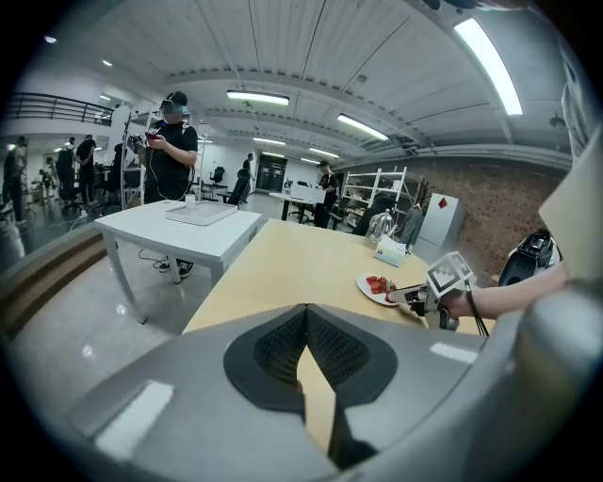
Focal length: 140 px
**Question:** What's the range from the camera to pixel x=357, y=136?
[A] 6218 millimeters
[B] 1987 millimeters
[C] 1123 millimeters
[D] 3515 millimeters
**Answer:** D

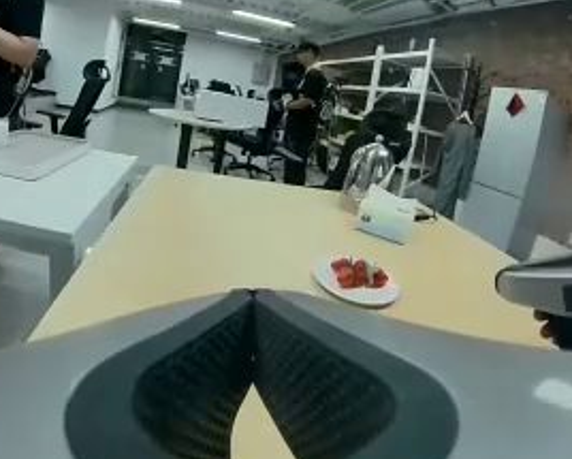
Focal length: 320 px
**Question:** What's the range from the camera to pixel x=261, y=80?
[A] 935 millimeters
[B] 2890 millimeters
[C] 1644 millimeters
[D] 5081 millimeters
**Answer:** D

